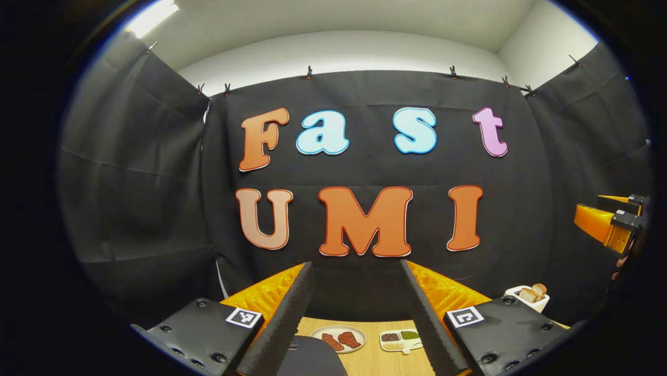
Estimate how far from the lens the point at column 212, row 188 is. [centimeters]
95.3 cm
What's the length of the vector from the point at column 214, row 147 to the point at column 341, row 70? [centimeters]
93.8 cm
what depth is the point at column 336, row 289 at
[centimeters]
73.3 cm
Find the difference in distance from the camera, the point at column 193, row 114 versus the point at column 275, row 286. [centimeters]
77.2 cm
